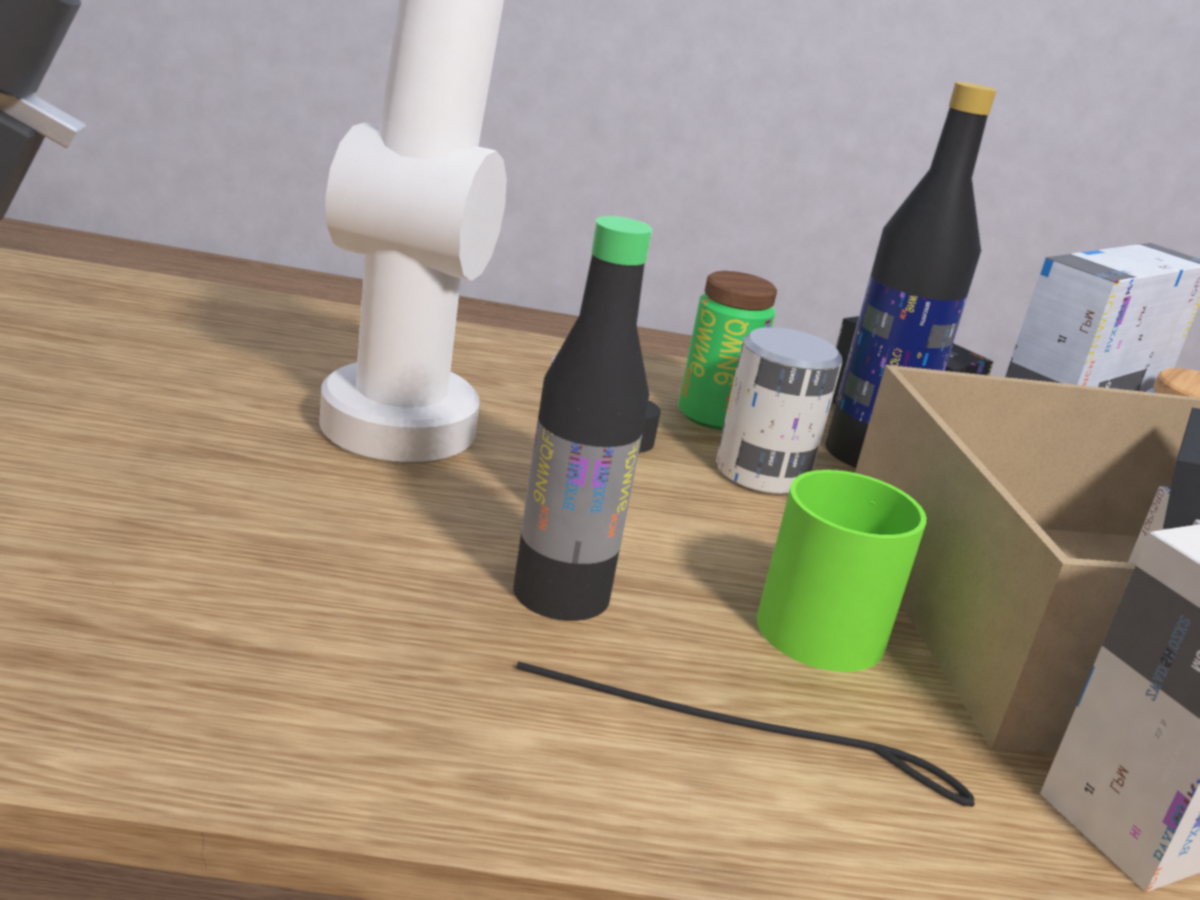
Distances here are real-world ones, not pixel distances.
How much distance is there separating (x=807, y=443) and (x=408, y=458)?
291 mm

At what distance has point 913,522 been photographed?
683mm

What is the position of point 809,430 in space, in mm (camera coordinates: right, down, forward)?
(154, -14, 849)

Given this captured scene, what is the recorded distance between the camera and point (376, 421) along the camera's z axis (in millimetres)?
806

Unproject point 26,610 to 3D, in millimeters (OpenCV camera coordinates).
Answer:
(-303, 85, 611)

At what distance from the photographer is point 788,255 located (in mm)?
2889

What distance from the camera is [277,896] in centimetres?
121.0

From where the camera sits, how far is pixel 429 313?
801 millimetres

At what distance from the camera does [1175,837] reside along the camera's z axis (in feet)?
1.767

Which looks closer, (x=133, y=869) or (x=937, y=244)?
(x=937, y=244)

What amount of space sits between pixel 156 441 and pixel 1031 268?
2520 mm

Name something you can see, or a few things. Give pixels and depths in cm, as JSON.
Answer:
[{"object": "bottle", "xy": [587, 438], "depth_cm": 62.9}]

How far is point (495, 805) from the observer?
1.763ft

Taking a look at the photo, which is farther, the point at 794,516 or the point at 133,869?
the point at 133,869

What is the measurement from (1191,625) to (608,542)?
30.0cm

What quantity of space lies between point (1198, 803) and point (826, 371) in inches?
15.21

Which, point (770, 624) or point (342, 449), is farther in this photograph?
point (342, 449)

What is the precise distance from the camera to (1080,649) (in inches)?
24.02
